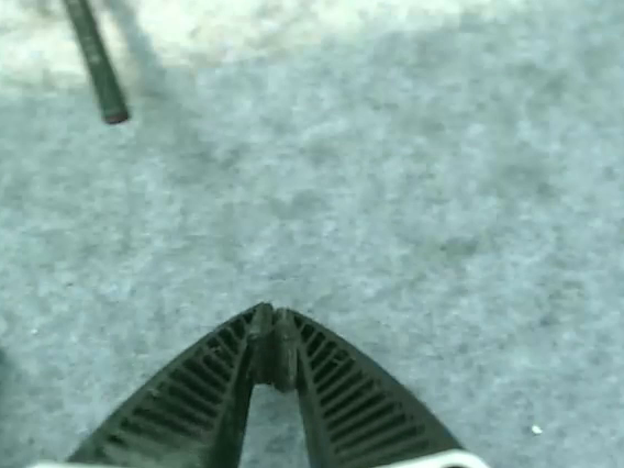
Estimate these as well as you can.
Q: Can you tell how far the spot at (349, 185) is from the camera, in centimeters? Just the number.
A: 12.2
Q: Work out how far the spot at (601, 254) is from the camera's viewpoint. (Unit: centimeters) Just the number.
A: 12.3
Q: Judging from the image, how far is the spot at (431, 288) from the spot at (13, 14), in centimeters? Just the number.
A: 12.2
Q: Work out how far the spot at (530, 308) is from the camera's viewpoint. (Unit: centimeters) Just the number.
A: 12.5
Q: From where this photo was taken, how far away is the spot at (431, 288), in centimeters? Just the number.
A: 12.5
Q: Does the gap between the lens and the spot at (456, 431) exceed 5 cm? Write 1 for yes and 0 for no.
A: 1
